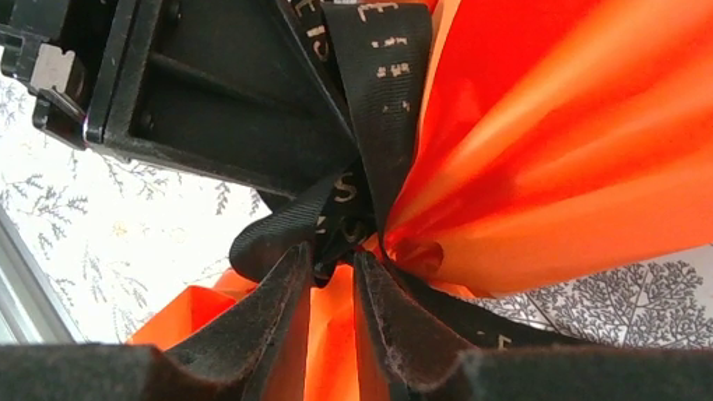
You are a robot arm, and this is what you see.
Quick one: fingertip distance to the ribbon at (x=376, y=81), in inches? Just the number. 2.0
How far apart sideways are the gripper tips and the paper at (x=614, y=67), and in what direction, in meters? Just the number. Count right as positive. 0.067
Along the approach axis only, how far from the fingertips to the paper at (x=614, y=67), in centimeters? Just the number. 2.4
